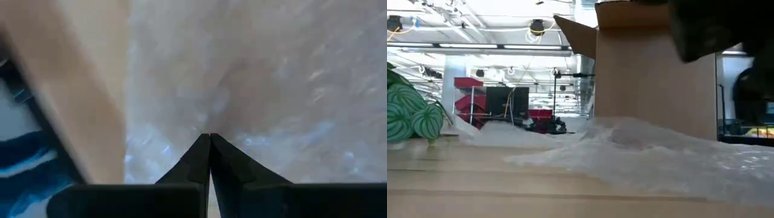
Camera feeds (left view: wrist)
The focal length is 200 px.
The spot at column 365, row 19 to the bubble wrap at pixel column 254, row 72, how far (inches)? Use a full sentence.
Measured in 3D, the distance from the spot at column 365, row 19 to the bubble wrap at pixel column 254, row 72 is 2.0 in.
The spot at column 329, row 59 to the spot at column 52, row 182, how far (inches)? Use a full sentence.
Measured in 3D, the distance from the spot at column 329, row 59 to the spot at column 52, row 182 is 7.9 in.
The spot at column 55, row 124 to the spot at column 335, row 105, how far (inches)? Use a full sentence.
Measured in 3D, the distance from the spot at column 55, row 124 to the spot at column 335, row 105 is 6.9 in.
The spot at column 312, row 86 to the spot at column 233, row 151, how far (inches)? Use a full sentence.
Measured in 3D, the distance from the spot at column 312, row 86 to the spot at column 233, row 151 is 2.1 in.
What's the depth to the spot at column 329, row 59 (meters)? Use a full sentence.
The camera sees the spot at column 329, row 59 at a depth of 0.091 m.
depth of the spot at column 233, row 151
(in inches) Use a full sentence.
From where the picture was taken, the spot at column 233, row 151 is about 3.2 in away.
